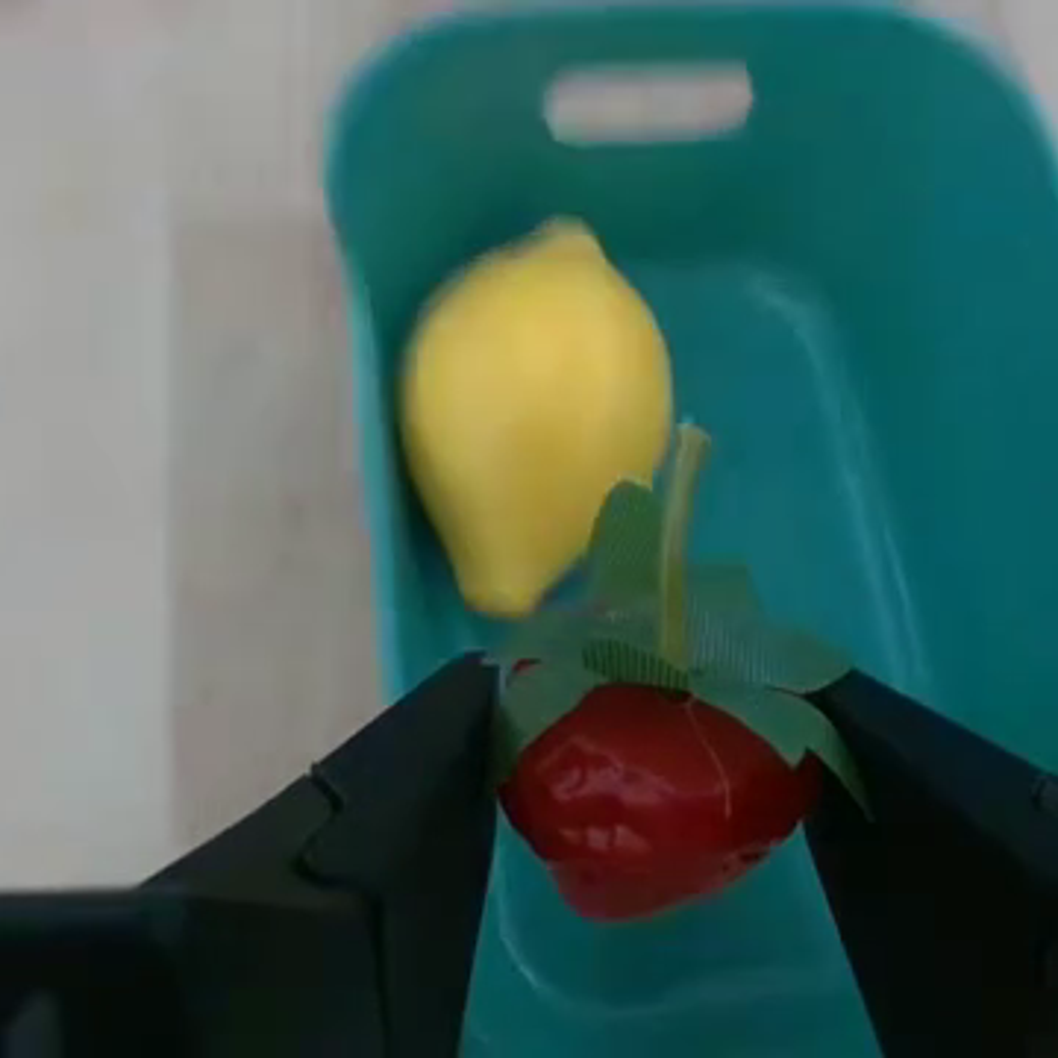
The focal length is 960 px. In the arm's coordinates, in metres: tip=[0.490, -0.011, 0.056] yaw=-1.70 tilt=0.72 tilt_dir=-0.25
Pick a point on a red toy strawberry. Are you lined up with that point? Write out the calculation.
Red toy strawberry: at (665, 739)
Spot straight below the gripper: (654, 703)
Gap right in the picture ≈ -0.004 m
Gap up in the picture ≈ -0.009 m
Picture right, in the arm's axes = (cos(yaw), sin(yaw)) = (cos(-1.70), sin(-1.70)) = (-0.129, -0.992)
Picture up, in the arm's axes = (-sin(yaw), cos(yaw)) = (0.992, -0.129)
Move = gap right · picture right + gap up · picture up = -0.004 · (-0.129, -0.992) + (-0.009) · (0.992, -0.129) = (-0.008, 0.005) m
Goal = tip + move = (0.490, -0.011) + (-0.008, 0.005) = (0.482, -0.006) m
Distance to move = √((-0.008)² + 0.005²) = 0.009 m
Lined up (within 0.02 m)? 0.009 < 0.02, so yes
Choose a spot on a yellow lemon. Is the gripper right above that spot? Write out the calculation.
Yellow lemon: at (536, 377)
Spot straight below the gripper: (654, 703)
Gap right in the picture ≈ -0.013 m
Gap up in the picture ≈ 0.048 m
Picture right, in the arm's axes = (cos(yaw), sin(yaw)) = (cos(-1.70), sin(-1.70)) = (-0.129, -0.992)
Picture up, in the arm's axes = (-sin(yaw), cos(yaw)) = (0.992, -0.129)
Move = gap right · picture right + gap up · picture up = -0.013 · (-0.129, -0.992) + 0.048 · (0.992, -0.129) = (0.049, 0.007) m
Goal = tip + move = (0.490, -0.011) + (0.049, 0.007) = (0.539, -0.004) m
Distance to move = √(0.049² + 0.007²) = 0.049 m
Lined up (within 0.02 m)? 0.049 ≥ 0.02, so no
